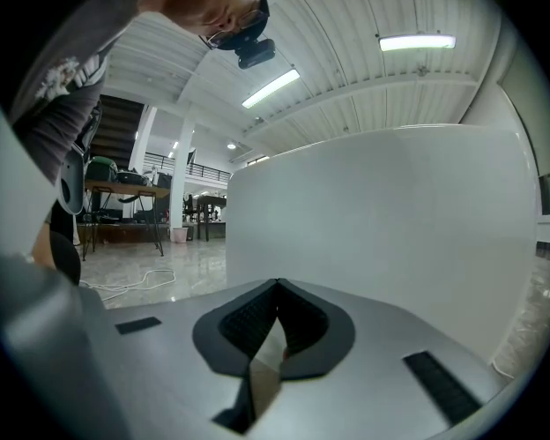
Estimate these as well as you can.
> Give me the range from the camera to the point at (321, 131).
317.8 centimetres
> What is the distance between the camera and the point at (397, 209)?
14.9 centimetres
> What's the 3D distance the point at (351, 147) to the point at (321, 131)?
397.6 centimetres
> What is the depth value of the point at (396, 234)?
15.3 centimetres
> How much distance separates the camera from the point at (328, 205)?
21.1 centimetres
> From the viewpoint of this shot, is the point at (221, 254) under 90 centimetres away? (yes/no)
No
